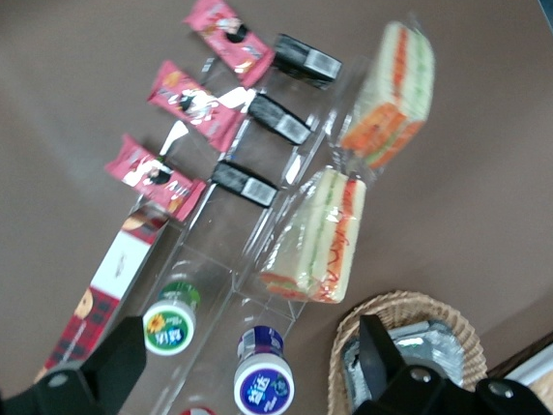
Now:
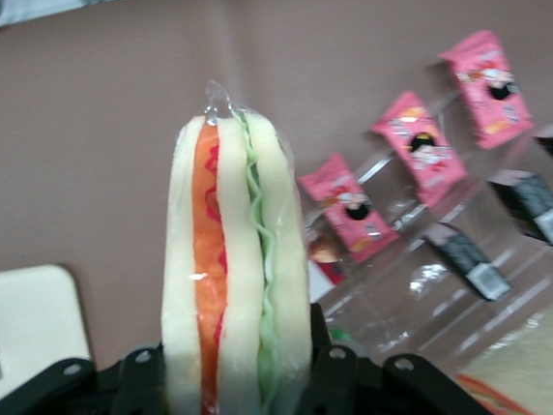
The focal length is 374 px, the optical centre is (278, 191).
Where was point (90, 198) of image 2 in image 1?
out of view
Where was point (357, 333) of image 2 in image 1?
[218, 280]
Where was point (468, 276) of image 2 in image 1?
[242, 193]
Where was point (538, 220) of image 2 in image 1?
[277, 127]
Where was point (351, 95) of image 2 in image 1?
[134, 80]
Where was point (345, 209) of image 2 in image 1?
[148, 179]
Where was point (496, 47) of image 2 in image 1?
[220, 0]
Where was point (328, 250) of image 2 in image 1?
[133, 216]
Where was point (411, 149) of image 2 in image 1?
[183, 108]
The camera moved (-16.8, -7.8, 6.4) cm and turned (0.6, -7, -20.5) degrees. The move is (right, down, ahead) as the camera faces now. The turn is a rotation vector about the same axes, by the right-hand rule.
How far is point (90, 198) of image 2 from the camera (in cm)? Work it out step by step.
Match in image 1: out of view, so can't triangulate
Depth by eye ≈ 51.4 cm
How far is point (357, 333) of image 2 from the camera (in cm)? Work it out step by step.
Match in image 1: (218, 280)
Lens distortion: small
With the camera's turn undone = (218, 280) rotated by (-0.6, 7, 20.5) degrees = (236, 264)
Parallax in x = 236 - 357 = -121 px
Pixels from centre = 236 - 278 = -42 px
Depth = (focal length × move right - pixels from centre × move ahead) / parallax = (374 × (-16.8) - (-42) × 6.4) / (-121) = (-6283.2 - (-268.8)) / (-121) = -6014.4 / (-121) = 49.7 cm
